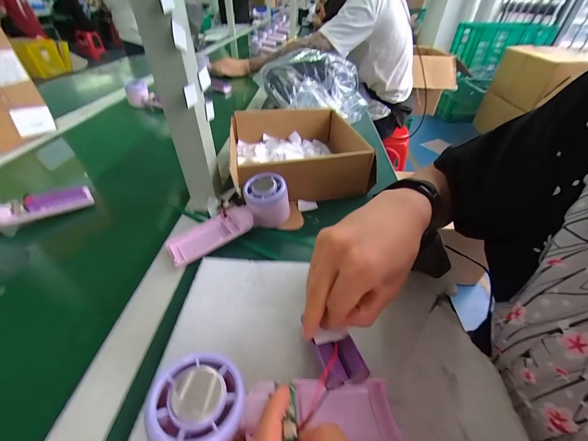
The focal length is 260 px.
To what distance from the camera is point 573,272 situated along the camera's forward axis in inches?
7.22

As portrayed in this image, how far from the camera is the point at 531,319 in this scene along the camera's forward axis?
0.660 feet

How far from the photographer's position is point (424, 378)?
21.4cm

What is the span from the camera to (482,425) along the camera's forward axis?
19.3 centimetres

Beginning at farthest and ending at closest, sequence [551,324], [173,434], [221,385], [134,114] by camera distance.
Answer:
[134,114] → [551,324] → [221,385] → [173,434]

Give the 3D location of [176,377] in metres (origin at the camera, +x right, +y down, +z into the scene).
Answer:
(-0.074, 0.098, 0.163)

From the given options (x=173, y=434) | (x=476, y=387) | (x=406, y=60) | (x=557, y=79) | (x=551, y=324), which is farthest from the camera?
(x=557, y=79)

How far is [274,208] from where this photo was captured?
0.337m

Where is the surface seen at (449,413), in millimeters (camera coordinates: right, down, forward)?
(118, 146, 197)

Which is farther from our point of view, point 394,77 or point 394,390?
point 394,77

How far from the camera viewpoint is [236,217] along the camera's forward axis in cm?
34.0

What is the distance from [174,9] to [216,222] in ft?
0.754

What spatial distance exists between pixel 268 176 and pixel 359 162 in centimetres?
13.5

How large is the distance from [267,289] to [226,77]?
975mm

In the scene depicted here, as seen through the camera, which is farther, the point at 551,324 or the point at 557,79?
the point at 557,79

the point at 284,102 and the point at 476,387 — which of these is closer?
the point at 476,387

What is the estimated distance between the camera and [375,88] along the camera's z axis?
1152 mm

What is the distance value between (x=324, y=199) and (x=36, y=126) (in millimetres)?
641

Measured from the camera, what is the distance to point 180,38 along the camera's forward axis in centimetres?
27.0

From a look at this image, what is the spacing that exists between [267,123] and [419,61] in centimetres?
124.2

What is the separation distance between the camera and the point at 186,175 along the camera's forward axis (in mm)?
385

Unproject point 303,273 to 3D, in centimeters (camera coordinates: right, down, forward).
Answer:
(1.1, 5.9, 28.9)

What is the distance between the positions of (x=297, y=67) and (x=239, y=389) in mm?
669
